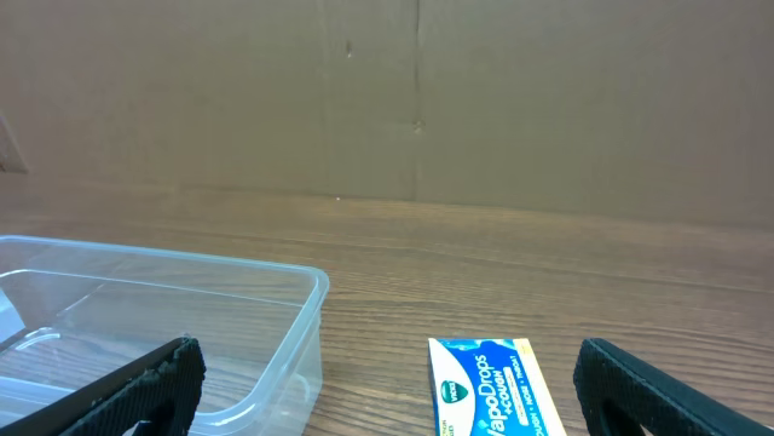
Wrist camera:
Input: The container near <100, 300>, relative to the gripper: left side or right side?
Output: Left, as far as I can tell.
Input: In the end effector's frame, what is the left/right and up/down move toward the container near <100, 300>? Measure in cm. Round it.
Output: You'd move 26 cm to the left and 15 cm down.
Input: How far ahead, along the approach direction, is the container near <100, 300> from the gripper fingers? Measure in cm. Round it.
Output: Around 22 cm to go.
